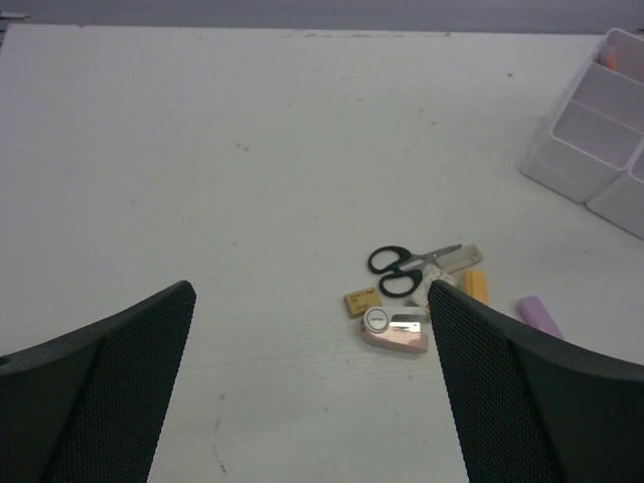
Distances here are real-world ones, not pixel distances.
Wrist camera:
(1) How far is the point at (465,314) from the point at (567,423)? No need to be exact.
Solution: 2 inches
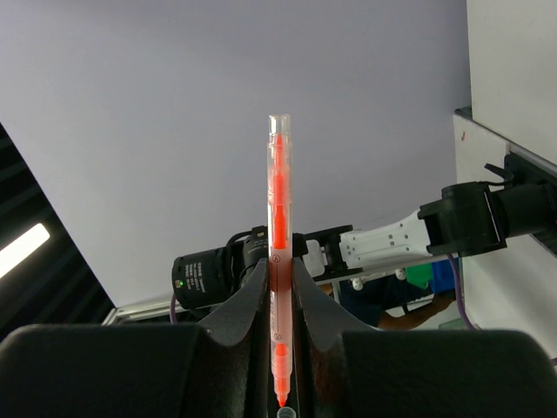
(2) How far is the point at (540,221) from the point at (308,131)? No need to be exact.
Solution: 17 inches
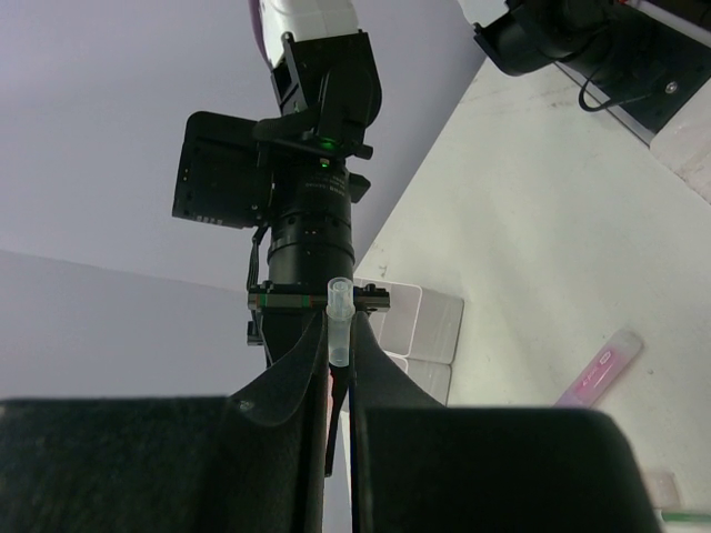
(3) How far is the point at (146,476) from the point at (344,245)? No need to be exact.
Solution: 10 inches
